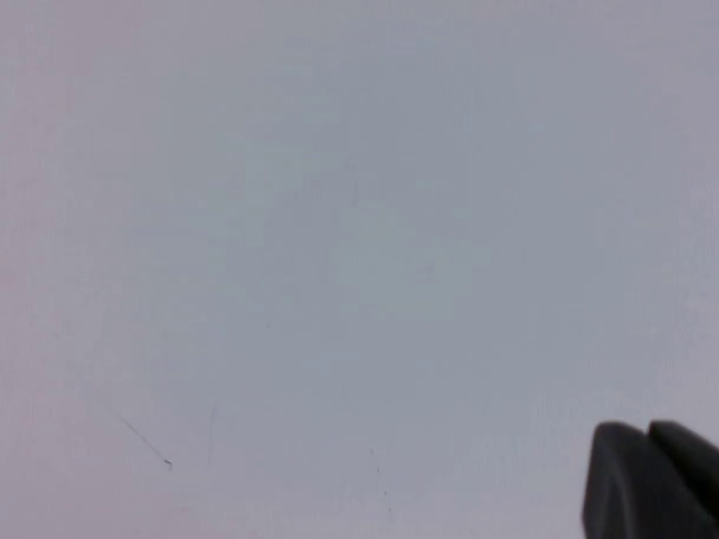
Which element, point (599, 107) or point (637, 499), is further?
point (599, 107)

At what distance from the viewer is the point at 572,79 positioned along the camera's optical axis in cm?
45.5

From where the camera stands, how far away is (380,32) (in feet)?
1.534

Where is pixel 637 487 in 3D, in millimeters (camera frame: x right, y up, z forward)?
(36, -28, 92)

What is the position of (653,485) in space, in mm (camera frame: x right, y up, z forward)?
(37, -27, 92)

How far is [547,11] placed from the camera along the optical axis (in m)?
0.454

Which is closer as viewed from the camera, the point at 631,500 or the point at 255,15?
the point at 631,500

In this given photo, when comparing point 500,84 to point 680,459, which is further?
point 500,84

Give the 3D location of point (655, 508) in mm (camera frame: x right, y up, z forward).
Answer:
(35, -29, 86)

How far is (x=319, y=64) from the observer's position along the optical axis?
0.473 m

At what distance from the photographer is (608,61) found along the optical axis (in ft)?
1.480

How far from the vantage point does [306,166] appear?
481 millimetres

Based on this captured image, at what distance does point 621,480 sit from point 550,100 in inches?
15.51

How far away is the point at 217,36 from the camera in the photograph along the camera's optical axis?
483 millimetres

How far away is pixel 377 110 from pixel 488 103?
0.071 m

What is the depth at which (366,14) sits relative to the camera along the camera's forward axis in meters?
0.469

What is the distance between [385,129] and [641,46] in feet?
0.539

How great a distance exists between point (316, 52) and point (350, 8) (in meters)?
0.035

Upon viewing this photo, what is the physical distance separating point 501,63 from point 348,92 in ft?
0.324

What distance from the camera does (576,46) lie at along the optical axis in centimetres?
45.3
